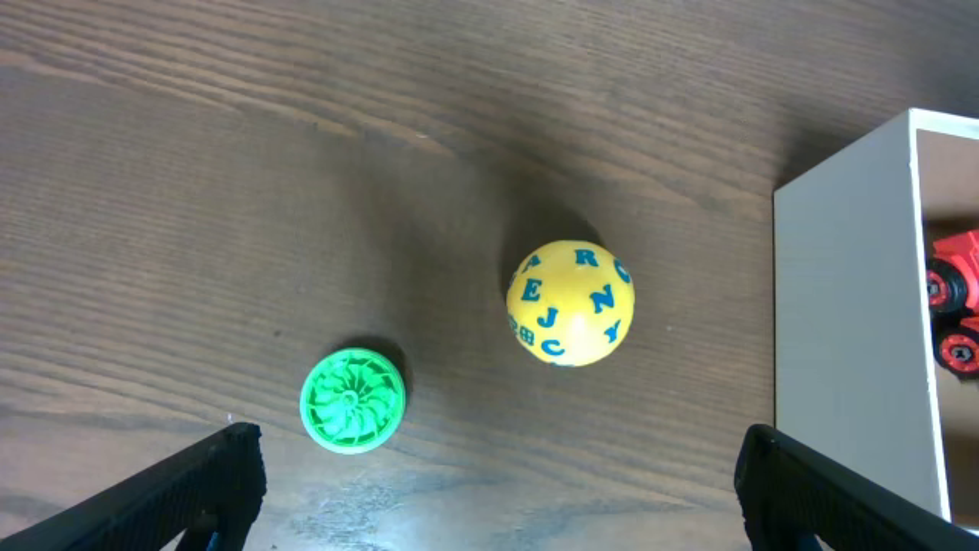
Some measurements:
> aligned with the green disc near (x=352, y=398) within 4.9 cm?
No
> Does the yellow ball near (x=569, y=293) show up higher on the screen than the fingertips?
Yes
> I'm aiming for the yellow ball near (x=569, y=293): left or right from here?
Right
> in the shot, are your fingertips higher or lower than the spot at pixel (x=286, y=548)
Higher
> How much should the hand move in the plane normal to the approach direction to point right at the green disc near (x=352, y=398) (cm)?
Left by 7.0 cm / down by 9.2 cm
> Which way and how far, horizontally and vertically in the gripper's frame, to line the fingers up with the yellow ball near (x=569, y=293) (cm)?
Right by 3.7 cm / down by 3.7 cm
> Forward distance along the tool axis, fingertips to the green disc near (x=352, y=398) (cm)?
12.5 cm
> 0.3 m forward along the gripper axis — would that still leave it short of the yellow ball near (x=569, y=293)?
No
